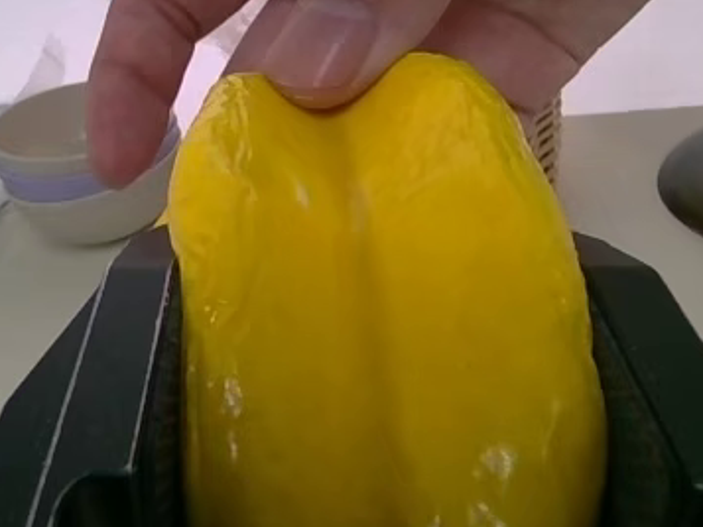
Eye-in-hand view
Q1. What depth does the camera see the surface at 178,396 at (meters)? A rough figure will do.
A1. about 0.07 m

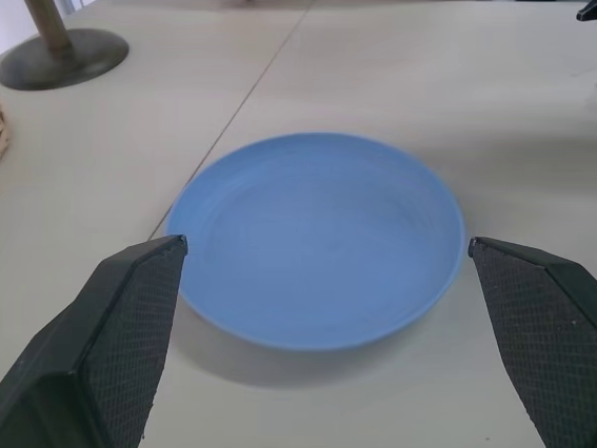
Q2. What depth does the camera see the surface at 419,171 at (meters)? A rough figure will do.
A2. about 0.31 m

